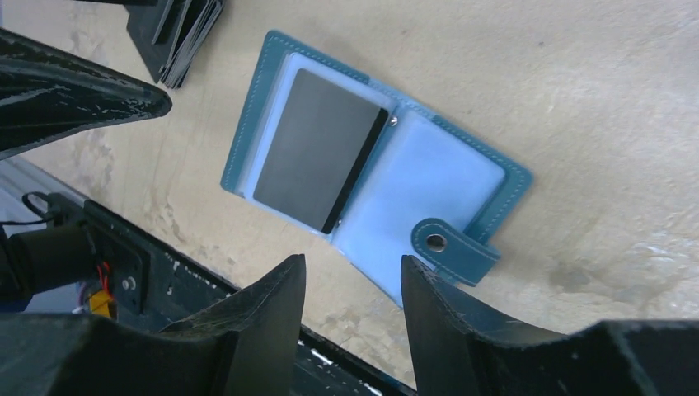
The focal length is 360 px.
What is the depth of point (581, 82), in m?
0.155
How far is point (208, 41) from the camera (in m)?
0.266
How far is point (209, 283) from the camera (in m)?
0.307
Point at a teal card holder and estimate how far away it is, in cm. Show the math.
Pixel: (435, 190)
Opposite edges: (245, 101), (498, 258)
Size in pixels = sqrt((498 - 245)^2 + (258 - 101)^2) = 298 px
Actual size ≈ 15.8 cm
Depth = focal length * actual size / size in pixels = 360 * 15.8 / 298 = 19.1 cm
